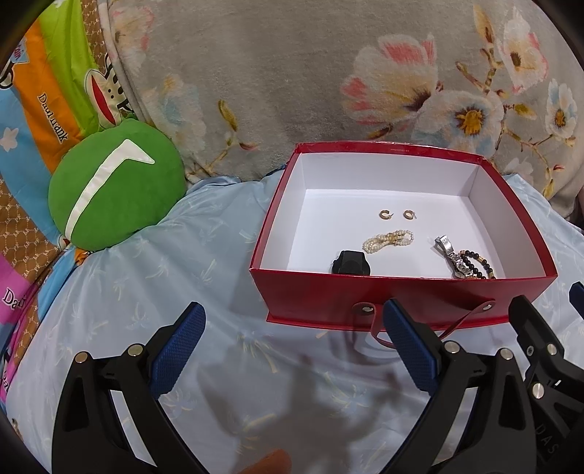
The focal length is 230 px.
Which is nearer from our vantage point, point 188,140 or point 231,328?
point 231,328

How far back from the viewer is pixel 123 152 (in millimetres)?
364

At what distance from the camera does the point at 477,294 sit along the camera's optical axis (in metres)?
0.14

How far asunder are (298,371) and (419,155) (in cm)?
33.9

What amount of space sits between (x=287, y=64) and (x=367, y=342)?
0.41 m

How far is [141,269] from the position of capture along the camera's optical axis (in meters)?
0.30

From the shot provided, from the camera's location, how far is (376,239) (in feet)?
0.93

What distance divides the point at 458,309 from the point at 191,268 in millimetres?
330

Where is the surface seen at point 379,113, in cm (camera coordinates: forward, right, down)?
(33.3, 15.5, -21.9)

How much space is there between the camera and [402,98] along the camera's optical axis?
299 mm

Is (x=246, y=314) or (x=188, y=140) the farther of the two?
(x=188, y=140)

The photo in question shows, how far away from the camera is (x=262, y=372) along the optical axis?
0.18 metres

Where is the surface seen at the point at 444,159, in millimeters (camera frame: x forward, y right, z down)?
(286, 245, -125)

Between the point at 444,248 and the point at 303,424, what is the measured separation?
10.27 inches

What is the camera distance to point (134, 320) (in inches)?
8.98

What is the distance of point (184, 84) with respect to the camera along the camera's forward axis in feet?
1.08

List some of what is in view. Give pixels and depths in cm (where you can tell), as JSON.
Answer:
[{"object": "dark bead bracelet", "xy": [478, 264]}, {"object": "silver watch", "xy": [453, 255], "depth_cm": 23.7}, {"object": "red box", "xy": [402, 297]}, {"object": "grey floral blanket", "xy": [310, 73], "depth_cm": 29.9}, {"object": "pearl bracelet", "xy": [389, 241]}, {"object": "black ring box", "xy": [351, 263]}]
